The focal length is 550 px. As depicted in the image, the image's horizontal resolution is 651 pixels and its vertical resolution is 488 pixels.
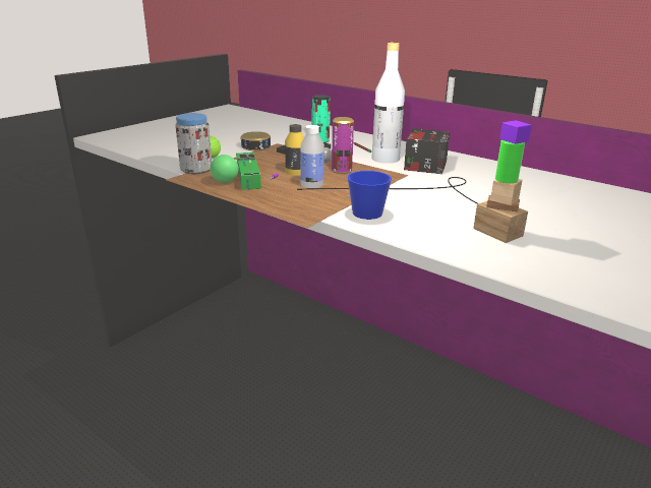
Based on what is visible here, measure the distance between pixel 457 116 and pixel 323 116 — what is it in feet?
1.290

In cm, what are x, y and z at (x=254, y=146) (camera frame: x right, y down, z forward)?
(-19.9, -27.4, 154.0)

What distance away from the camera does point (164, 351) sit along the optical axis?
195.6 cm

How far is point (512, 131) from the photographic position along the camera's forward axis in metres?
0.983

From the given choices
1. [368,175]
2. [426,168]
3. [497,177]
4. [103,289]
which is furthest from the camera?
[103,289]

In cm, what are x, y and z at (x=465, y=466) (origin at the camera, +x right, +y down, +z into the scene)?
(38.9, 61.8, 152.0)

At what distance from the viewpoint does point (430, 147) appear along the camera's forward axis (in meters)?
1.374

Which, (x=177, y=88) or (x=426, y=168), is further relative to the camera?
(x=177, y=88)

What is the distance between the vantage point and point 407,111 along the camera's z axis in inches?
67.18

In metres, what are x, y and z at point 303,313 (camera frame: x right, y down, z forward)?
(-0.087, 0.279, 2.186)

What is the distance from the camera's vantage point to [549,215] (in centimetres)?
116.8

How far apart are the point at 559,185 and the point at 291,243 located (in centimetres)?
116.8

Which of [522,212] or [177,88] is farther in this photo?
[177,88]

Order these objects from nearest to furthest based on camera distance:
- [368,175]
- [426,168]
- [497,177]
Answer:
[497,177] < [368,175] < [426,168]

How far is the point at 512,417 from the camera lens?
1.691 m

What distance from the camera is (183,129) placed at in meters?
1.310

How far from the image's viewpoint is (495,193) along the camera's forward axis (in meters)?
1.038

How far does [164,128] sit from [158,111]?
134mm

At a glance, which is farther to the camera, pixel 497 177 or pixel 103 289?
pixel 103 289

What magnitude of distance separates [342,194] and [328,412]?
0.776 meters

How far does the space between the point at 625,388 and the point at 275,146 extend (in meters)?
1.231

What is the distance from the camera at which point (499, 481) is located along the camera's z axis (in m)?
1.476

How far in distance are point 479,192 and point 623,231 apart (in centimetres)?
31.4
